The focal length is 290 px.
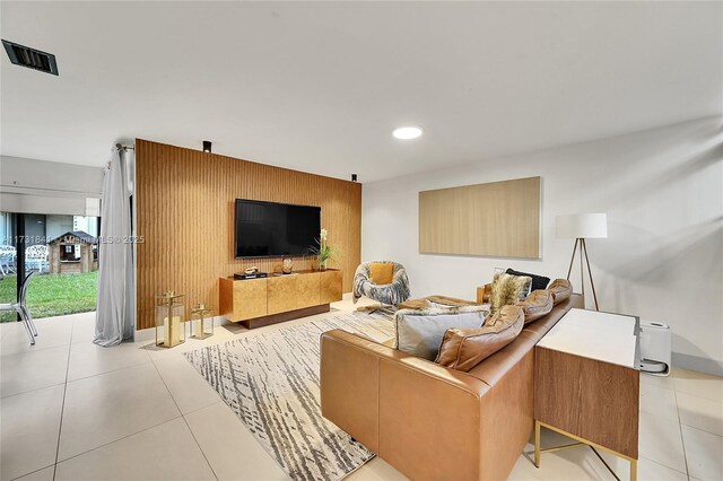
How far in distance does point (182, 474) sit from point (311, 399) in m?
0.93

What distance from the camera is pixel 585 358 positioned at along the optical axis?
151cm

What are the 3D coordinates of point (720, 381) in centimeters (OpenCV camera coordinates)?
(329, 129, 266)

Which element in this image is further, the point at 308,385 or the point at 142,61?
the point at 308,385

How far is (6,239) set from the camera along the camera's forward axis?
13.3ft

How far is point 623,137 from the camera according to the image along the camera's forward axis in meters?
3.24

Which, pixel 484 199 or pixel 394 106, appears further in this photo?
pixel 484 199

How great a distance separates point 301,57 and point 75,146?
3694 mm

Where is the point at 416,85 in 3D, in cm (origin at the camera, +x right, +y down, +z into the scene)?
(41, -116, 217)

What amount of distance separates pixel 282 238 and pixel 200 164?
158 centimetres

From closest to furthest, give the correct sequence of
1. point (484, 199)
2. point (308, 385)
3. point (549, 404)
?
point (549, 404)
point (308, 385)
point (484, 199)

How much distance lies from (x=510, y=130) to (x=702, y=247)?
2.17 meters

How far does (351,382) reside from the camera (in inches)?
65.9

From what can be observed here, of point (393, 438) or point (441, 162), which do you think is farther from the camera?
point (441, 162)

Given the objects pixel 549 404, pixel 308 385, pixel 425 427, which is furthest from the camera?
pixel 308 385

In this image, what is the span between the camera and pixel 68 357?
305cm

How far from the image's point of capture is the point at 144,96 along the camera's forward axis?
7.74 ft

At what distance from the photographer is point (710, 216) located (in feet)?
9.23

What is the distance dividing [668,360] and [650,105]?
7.71ft

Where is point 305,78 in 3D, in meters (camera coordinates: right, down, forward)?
(-0.40, -1.16, 2.08)

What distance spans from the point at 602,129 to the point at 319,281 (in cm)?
410

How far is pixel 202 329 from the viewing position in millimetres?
3658

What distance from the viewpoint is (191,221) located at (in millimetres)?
3854
